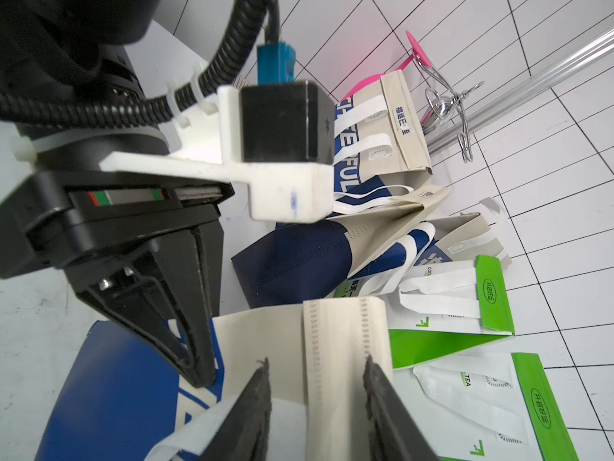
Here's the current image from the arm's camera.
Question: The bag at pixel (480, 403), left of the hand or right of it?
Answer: right

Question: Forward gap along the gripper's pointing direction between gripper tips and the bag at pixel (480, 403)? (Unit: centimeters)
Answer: 14.3 cm

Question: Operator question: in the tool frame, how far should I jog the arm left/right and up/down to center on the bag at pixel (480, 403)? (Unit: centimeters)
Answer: 20.7 cm right; 24.1 cm down

